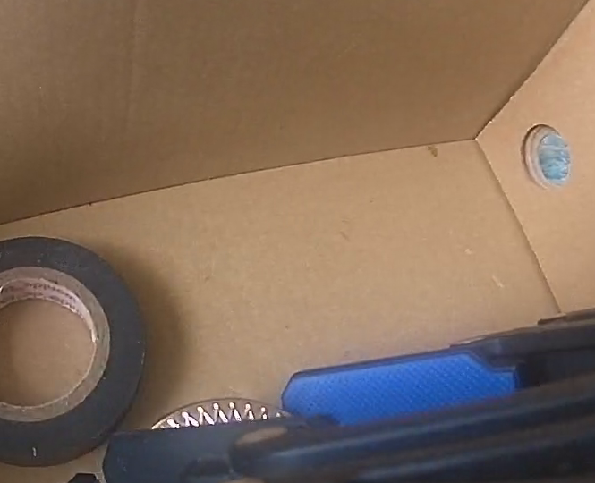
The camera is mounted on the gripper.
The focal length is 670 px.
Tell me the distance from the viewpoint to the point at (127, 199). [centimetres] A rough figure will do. Roughly 23 cm
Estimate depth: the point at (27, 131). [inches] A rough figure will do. Roughly 7 in
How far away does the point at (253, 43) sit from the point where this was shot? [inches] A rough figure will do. Roughly 8 in
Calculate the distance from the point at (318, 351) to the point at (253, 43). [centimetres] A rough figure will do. Roughly 10 cm
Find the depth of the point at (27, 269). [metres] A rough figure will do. Roughly 0.19 m
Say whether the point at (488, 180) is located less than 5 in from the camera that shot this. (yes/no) No
